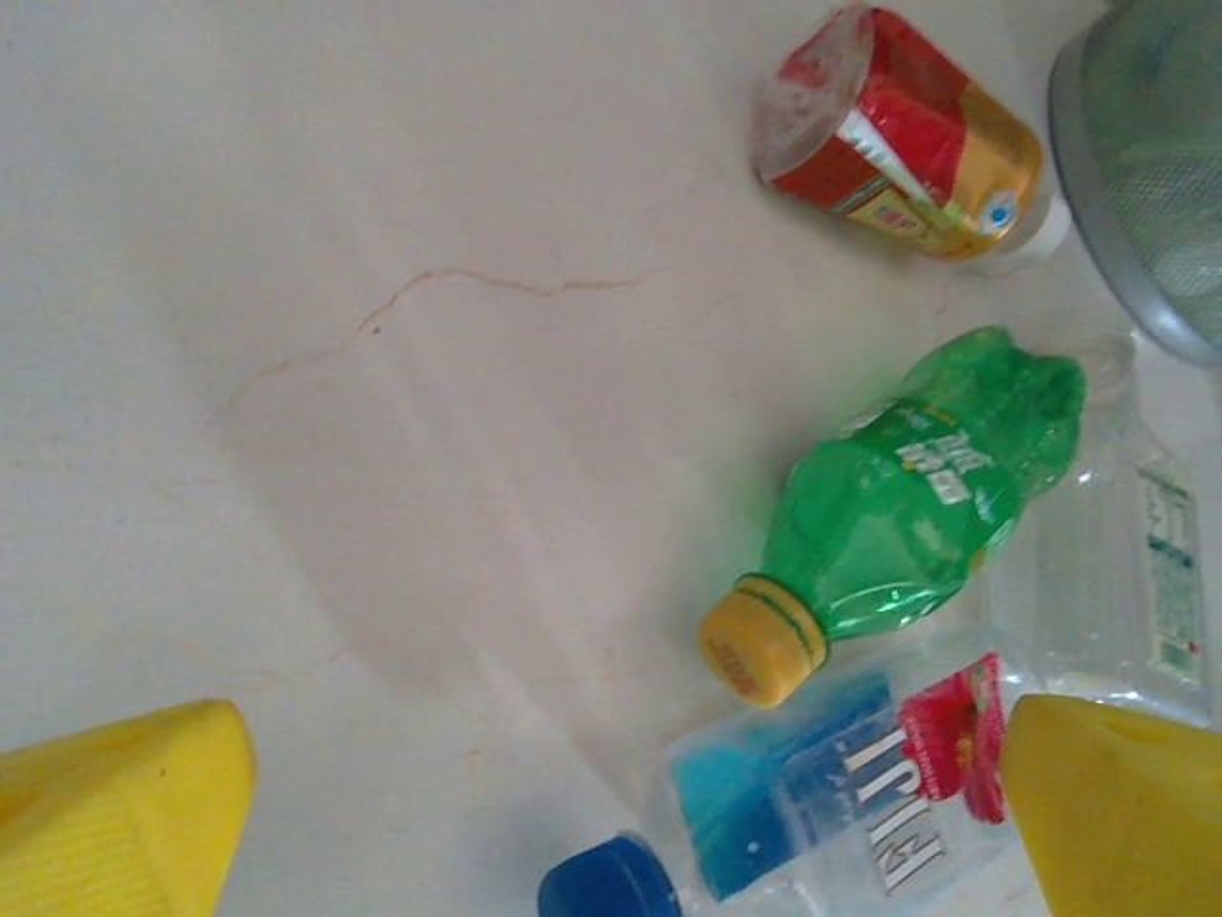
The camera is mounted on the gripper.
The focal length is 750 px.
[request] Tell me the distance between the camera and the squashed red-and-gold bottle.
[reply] 24.4 cm
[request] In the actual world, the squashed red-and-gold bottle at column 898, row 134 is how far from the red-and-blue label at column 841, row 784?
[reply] 19.9 cm
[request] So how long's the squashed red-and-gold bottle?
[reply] 12.4 cm
